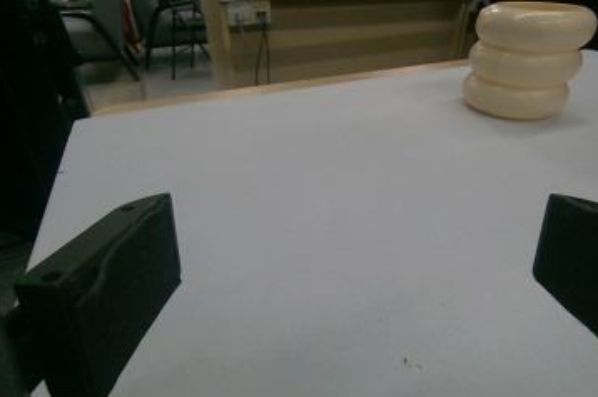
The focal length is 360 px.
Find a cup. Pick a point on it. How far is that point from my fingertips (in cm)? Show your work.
Where the fingertips would meet: pixel (349, 206), depth ≈ 11.2 cm
Cup: pixel (525, 57), depth ≈ 33.5 cm
Forward = object depth - fingertip depth = 33.5 - 11.2 = 22.3 cm
Right of the fingertips ≈ 18.4 cm
Down from the fingertips ≈ -13.5 cm
Distance = √(forward² + right² + down²) = √(22.3² + 18.4² + (-13.5)²) = 31.9 cm
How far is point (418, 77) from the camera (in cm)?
50.5
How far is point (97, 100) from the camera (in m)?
2.617
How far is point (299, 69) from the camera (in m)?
1.639
